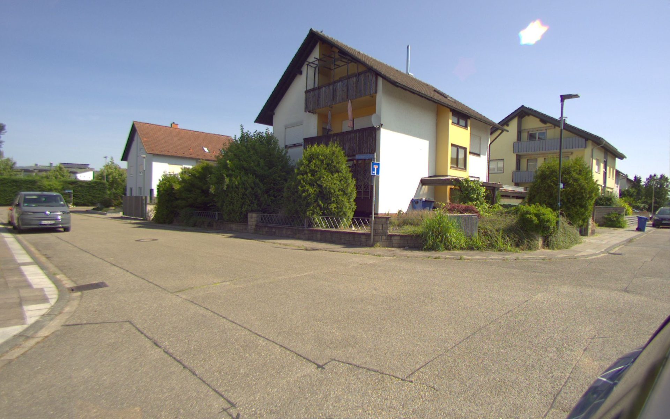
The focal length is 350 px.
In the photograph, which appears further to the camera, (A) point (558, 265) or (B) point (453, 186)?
(B) point (453, 186)

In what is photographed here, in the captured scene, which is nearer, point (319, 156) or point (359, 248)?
point (359, 248)

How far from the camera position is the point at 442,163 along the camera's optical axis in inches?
785

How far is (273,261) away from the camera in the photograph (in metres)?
8.62

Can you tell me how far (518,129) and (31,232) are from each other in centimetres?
3841

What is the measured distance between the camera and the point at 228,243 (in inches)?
491

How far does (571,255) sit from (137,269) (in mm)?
11545

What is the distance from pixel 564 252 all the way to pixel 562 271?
3.29 m

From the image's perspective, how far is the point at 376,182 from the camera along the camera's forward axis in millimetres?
16897

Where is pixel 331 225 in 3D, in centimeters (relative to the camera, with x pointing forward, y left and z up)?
(1477, -3, -82)

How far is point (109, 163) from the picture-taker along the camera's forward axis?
227 ft

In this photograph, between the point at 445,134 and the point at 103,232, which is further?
the point at 445,134

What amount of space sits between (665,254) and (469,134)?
39.3 feet

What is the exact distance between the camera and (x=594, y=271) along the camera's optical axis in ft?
25.5

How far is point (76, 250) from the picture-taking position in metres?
10.4

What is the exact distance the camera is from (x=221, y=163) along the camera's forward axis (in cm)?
1948

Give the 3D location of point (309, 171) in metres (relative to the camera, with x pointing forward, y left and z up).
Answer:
(14.83, 0.92, 1.39)

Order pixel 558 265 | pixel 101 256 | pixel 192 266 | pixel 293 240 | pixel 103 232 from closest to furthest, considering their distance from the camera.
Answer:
1. pixel 192 266
2. pixel 558 265
3. pixel 101 256
4. pixel 293 240
5. pixel 103 232

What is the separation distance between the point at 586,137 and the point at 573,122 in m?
1.80

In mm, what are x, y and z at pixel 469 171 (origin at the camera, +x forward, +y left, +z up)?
(21313, -8543, 1996)

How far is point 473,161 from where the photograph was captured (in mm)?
23413

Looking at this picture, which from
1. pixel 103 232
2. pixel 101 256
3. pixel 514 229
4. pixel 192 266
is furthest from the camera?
pixel 103 232

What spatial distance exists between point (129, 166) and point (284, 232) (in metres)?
41.6
